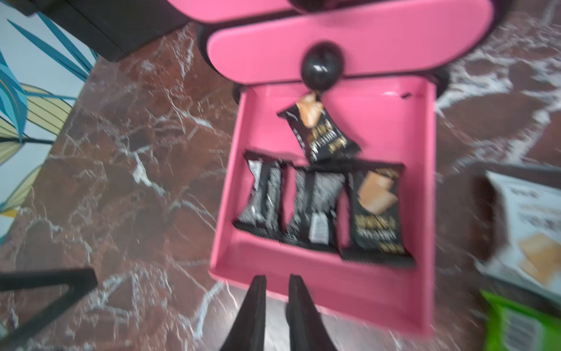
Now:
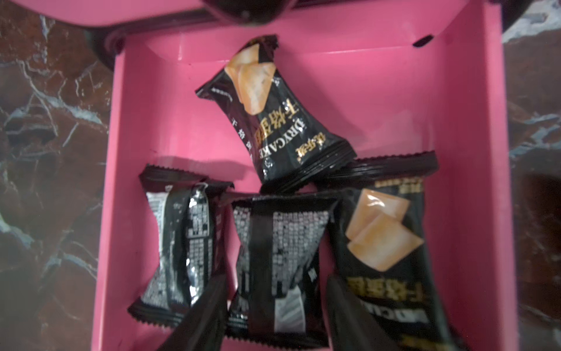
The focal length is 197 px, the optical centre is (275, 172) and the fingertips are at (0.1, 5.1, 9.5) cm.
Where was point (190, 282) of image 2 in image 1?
[267, 210]
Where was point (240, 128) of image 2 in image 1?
[298, 134]
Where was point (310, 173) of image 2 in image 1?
[337, 159]
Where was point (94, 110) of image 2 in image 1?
[208, 120]
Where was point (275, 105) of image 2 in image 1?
[321, 123]
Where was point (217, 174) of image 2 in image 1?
[283, 158]
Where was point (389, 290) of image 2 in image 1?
[378, 223]
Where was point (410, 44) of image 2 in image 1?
[399, 97]
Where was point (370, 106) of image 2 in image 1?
[372, 129]
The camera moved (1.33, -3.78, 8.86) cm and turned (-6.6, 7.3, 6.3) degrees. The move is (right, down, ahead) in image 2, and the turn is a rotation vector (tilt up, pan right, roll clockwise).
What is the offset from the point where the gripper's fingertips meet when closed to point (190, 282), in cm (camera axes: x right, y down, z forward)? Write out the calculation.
Match in image 1: (267, 210)
Lens distortion: small
With the camera's turn undone = (267, 210) rotated by (6.6, -7.3, -6.3) degrees = (245, 189)
Parallax in y = 189 − 282 = -93 px
Pixels from centre = 189 − 172 = 17 px
Depth = (focal length × move down − pixels from centre × move ahead) / parallax = (197 × (-3.78) − 17 × 8.86) / (-93) = (-744.66 − 150.62) / (-93) = -895.28 / (-93) = 9.6 cm
Right of the camera ≈ -4.2 cm
Down from the camera ≈ 5.0 cm
Offset = (right, down, depth) − fingertips = (-4.2, 5.0, 9.6) − (0.1, 5.1, 9.5) = (-4.3, -0.1, 0.1) cm
If I closed now, would that point be between the fingertips? maybe
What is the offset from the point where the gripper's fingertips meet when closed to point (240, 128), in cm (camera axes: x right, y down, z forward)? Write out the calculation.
Match in image 1: (298, 134)
Lens distortion: small
With the camera's turn undone = (298, 134) rotated by (6.6, -7.3, -6.3) degrees = (267, 109)
Parallax in x = 267 − 240 = 27 px
Pixels from centre = 267 − 275 = -8 px
Depth = (focal length × move right − pixels from centre × move ahead) / parallax = (197 × 1.33 − (-8) × 8.86) / 27 = (262.01 − (-70.88)) / 27 = 332.89 / 27 = 12.3 cm
Right of the camera = (x − centre x) × depth / focal length = (240 − 275) × 12.3 / 197 = -2.2 cm
Down from the camera = (y − centre y) × depth / focal length = (128 − 172) × 12.3 / 197 = -2.7 cm
Offset = (right, down, depth) − fingertips = (-2.2, -2.7, 12.3) − (0.1, 5.1, 9.5) = (-2.3, -7.8, 2.8) cm
If I closed now, would that point be between the fingertips? no
